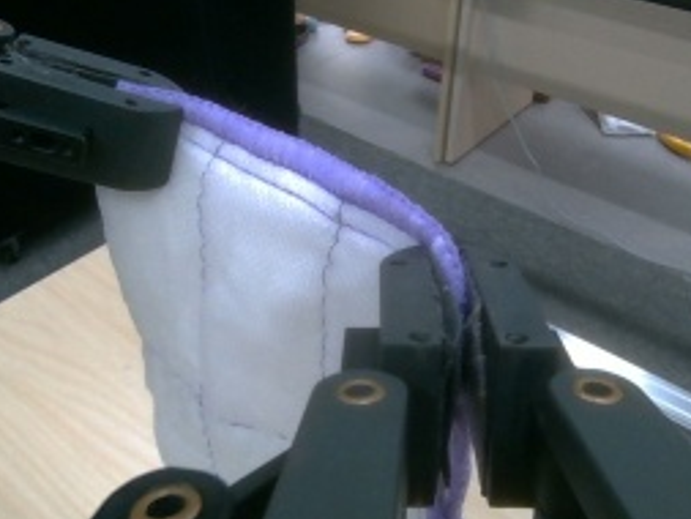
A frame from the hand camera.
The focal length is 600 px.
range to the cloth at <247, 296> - 5.5 in
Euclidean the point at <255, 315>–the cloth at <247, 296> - 0.2 in
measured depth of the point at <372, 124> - 80.9 in
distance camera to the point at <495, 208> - 66.4 in
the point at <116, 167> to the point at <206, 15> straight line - 47.6 in
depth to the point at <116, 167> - 5.9 in
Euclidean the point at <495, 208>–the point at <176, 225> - 63.5 in
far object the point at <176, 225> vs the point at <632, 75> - the point at <632, 75>
